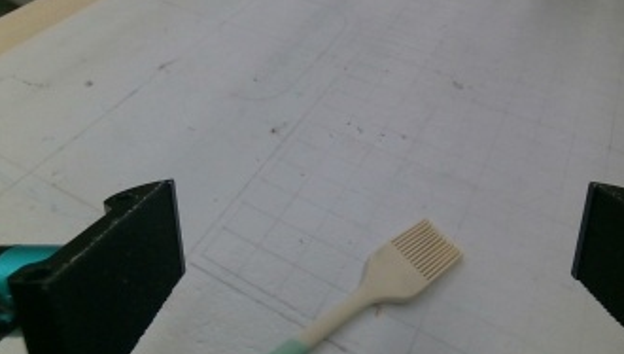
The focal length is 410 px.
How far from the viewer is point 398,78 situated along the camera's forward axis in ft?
1.043

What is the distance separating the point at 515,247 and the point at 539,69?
176mm

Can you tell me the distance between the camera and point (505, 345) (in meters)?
0.191

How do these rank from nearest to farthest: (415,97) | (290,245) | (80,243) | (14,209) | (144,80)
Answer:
1. (80,243)
2. (290,245)
3. (14,209)
4. (415,97)
5. (144,80)

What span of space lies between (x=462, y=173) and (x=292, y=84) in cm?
14.4

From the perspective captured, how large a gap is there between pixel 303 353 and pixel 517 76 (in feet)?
0.863

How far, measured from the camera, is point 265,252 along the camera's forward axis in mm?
228

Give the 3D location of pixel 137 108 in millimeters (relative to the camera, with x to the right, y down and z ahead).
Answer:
(-126, -49, 304)

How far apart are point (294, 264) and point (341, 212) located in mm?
42

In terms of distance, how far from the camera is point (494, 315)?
20.0 cm

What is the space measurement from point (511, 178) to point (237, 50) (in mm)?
236

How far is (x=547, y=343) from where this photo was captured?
191 mm

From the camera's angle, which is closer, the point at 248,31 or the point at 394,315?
the point at 394,315

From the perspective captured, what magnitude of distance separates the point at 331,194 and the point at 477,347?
0.114 meters

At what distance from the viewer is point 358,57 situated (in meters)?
0.335

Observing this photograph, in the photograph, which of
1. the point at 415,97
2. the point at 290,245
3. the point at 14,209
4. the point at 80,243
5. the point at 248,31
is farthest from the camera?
the point at 248,31

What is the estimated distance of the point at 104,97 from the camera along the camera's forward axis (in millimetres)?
313

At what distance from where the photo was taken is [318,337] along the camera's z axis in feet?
0.644

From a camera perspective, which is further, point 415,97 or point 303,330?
point 415,97

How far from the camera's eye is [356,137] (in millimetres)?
280

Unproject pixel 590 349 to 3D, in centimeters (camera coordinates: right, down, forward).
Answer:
(13.4, 8.3, 18.8)

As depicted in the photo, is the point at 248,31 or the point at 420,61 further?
the point at 248,31

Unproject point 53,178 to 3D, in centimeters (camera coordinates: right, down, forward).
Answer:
(-16.1, 0.1, 26.5)
